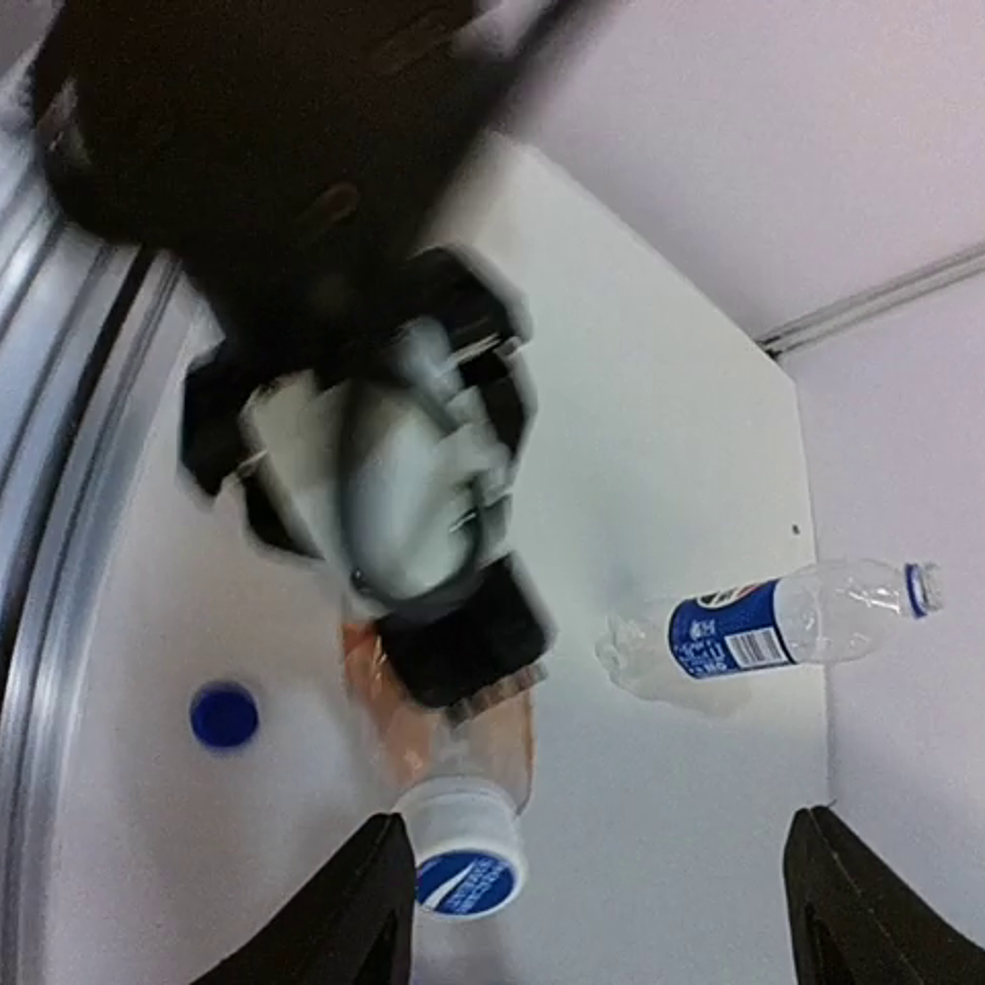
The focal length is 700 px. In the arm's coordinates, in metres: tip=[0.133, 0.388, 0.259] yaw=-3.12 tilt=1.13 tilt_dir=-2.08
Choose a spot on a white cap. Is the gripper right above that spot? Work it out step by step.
White cap: pixel (460, 819)
Where the gripper would land: (178, 799)
Error right in the image ≈ 0.016 m
Error up in the image ≈ 0.005 m, ignoring height (the point only appears below the landing spot because of the viewpoint)
Image right, in the arm's axes = (cos(yaw), sin(yaw)) = (cos(-3.12), sin(-3.12)) = (-1.000, -0.022)
Image up, in the arm's axes = (-sin(yaw), cos(yaw)) = (0.022, -1.000)
Move = error right × image right + error up × image up = 0.016 × (-1.000, -0.022) + 0.005 × (0.022, -1.000) = (-0.016, -0.005) m
Goal = tip + move = (0.133, 0.388) + (-0.016, -0.005) = (0.117, 0.383) m
Length of the move = √((-0.016)² + (-0.005)²) = 0.017 m
Lined up (within 0.02 m)? 0.017 < 0.02, so yes
